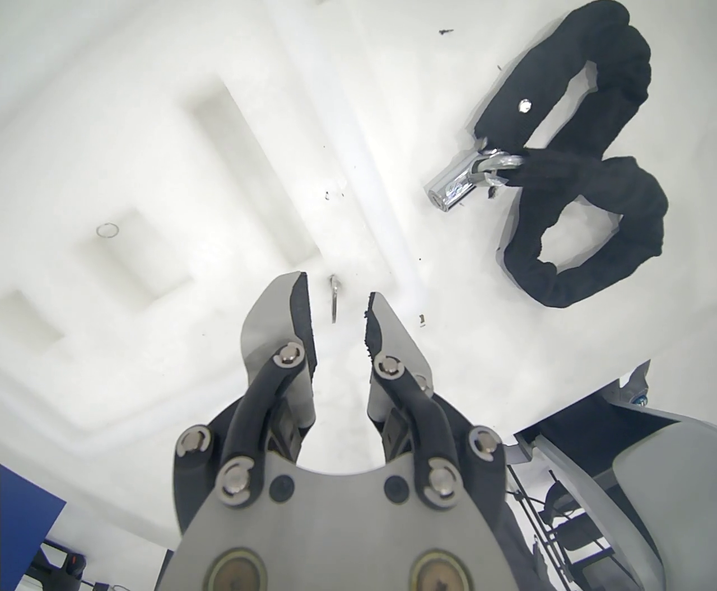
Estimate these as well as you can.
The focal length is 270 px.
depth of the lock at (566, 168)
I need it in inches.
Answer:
5.1 in
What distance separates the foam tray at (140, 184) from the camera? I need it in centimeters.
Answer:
12.7 cm
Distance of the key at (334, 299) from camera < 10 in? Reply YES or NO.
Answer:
YES
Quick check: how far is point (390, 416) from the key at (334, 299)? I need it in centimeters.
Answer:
9.5 cm
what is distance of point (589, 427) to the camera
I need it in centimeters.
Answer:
58.9 cm
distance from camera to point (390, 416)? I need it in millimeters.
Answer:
81 mm
